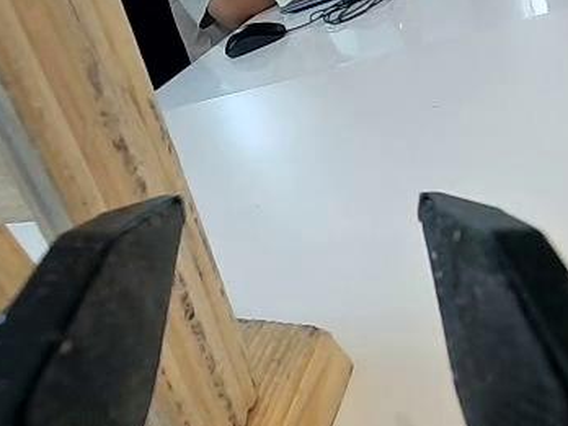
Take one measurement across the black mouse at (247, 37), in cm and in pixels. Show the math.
Real size ≈ 9.5 cm
Edge pixels: (225, 48), (279, 24)
Size in the image = √((279 − 225)² + (48 − 24)²) = 59 px
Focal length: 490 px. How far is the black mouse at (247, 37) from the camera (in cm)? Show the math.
Depth = focal length × real size / size in the image = 490 × 9.5 / 59 = 78.9 cm
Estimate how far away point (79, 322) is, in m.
0.063
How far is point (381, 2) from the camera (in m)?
0.693
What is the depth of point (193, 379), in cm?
14.9
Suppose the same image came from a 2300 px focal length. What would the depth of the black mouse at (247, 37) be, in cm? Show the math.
Depth = focal length × real size / size in the image = 2300 × 9.5 / 59 = 370.3 cm
